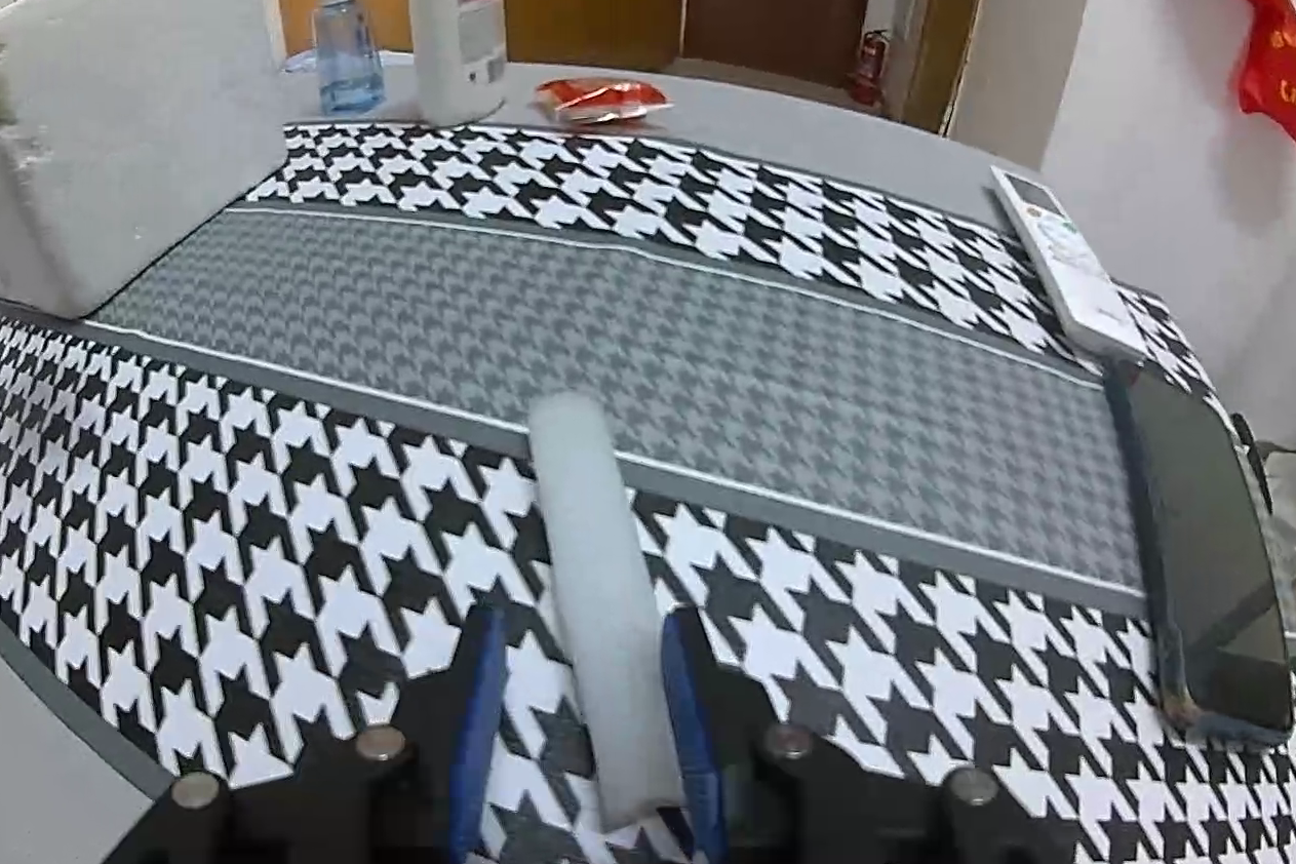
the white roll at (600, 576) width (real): 0.8 inches
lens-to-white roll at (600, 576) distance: 5.4 inches
